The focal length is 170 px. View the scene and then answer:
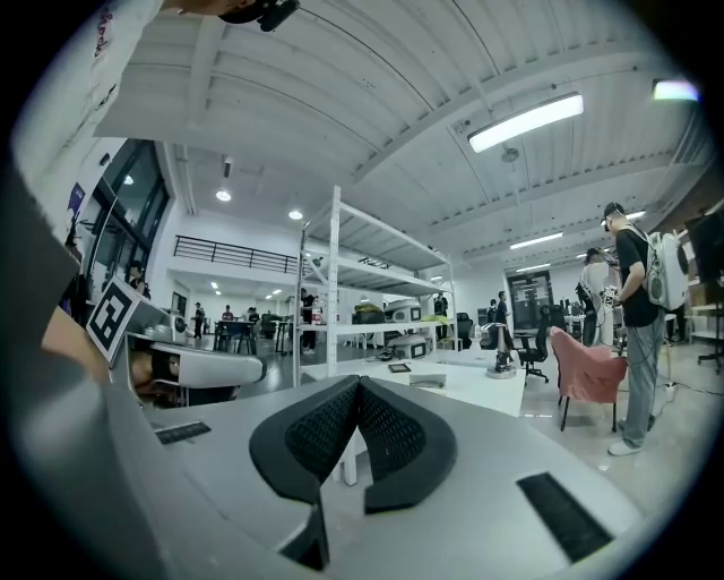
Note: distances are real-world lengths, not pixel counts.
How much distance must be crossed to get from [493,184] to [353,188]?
82.04 inches

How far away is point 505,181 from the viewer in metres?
1.822

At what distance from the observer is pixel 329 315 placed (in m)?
0.938

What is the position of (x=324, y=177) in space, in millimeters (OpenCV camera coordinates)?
(-504, -1476, 1976)

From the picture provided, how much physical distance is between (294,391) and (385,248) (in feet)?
6.242

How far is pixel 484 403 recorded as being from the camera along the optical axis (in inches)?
17.27

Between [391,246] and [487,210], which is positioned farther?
[487,210]

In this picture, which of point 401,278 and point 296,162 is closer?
point 401,278

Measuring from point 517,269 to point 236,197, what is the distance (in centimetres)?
852.8

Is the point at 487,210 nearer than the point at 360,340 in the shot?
Yes

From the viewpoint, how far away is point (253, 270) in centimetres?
578.3

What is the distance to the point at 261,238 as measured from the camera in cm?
589.3

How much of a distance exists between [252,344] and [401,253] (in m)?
2.755

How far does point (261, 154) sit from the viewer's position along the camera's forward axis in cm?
156.2

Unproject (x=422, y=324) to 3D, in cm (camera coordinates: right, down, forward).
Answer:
(56.6, 32.8, 154.1)

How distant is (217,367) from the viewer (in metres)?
0.106

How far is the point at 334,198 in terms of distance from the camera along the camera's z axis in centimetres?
108.7
